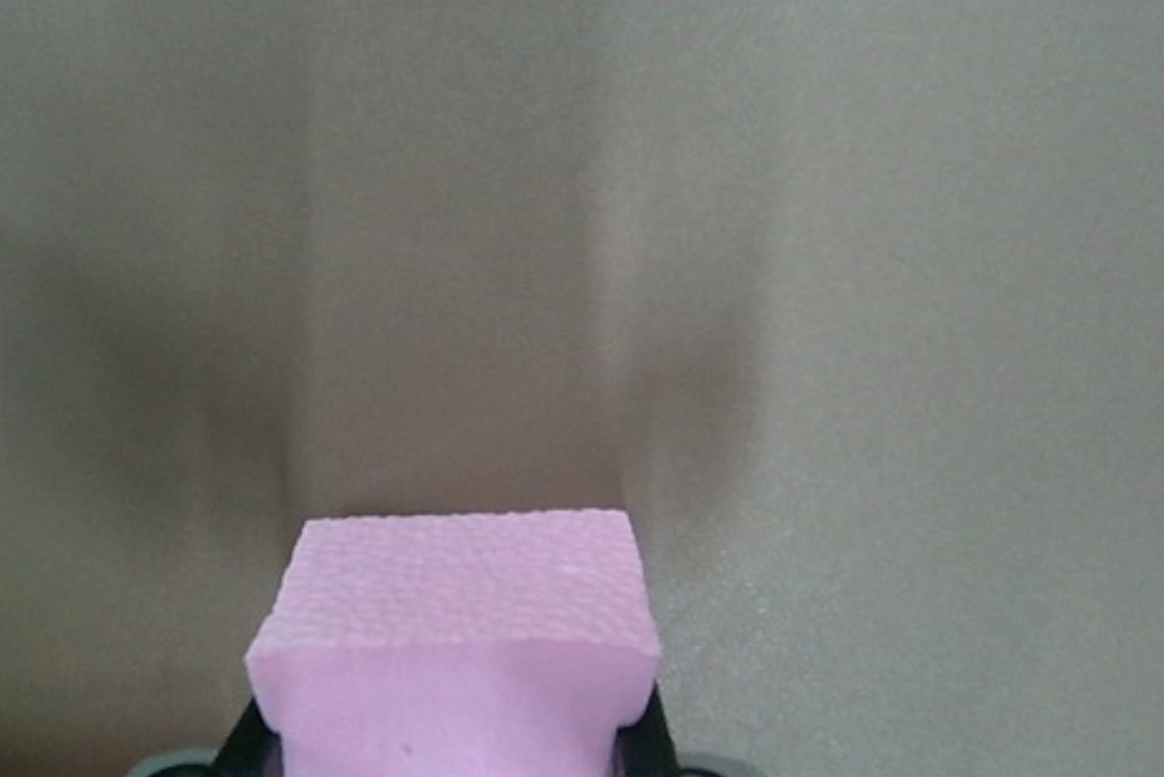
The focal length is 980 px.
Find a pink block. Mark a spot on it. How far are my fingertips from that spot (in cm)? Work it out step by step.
Where the fingertips would meet: pixel (461, 744), depth ≈ 16.4 cm
Pink block: pixel (451, 667), depth ≈ 13.1 cm
Forward = object depth - fingertip depth = 13.1 - 16.4 = -3.3 cm
Right of the fingertips ≈ 0.1 cm
Down from the fingertips ≈ -2.3 cm
Total distance = sqrt(forward^2 + right^2 + down^2) = sqrt((-3.3)^2 + 0.1^2 + (-2.3)^2) = 4.0 cm
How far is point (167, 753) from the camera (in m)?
0.196
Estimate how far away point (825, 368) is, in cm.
17.8
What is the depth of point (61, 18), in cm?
17.6
